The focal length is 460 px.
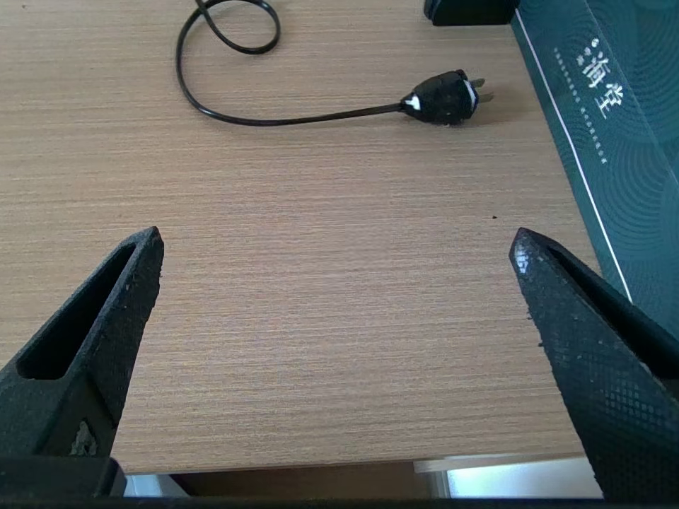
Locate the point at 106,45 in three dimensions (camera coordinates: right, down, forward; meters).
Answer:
(-0.160, -0.143, 0.298)

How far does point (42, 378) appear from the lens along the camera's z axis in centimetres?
7.1

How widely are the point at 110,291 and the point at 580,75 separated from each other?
277 millimetres

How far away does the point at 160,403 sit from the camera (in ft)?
0.65

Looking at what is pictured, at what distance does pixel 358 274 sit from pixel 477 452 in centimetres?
9.7

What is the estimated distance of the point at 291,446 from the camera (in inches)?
7.75

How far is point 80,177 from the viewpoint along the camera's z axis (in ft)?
0.82

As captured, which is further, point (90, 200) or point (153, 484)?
point (90, 200)

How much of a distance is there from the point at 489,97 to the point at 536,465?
0.21m

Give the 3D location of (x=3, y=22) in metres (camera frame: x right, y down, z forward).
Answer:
(-0.238, -0.165, 0.302)

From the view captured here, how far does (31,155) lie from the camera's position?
25.3 centimetres

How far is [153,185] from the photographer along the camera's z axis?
0.25 m

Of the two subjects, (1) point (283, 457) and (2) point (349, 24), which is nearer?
(1) point (283, 457)

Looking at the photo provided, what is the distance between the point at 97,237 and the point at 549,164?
26.3 centimetres

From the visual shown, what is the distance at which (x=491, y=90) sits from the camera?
0.31 meters

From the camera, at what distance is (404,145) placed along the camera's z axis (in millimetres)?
279

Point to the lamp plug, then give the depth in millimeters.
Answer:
[440,100], 268 millimeters

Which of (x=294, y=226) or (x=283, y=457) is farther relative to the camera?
(x=294, y=226)
